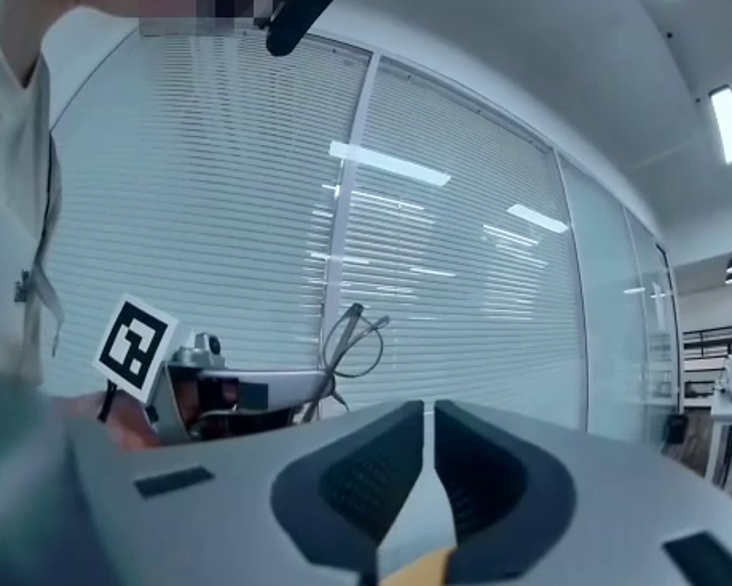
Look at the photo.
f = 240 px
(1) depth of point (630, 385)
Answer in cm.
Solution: 90
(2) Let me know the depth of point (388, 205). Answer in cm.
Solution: 66
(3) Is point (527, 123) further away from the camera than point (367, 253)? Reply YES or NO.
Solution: YES.
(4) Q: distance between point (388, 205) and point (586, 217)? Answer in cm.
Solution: 123
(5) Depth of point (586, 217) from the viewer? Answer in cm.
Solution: 97
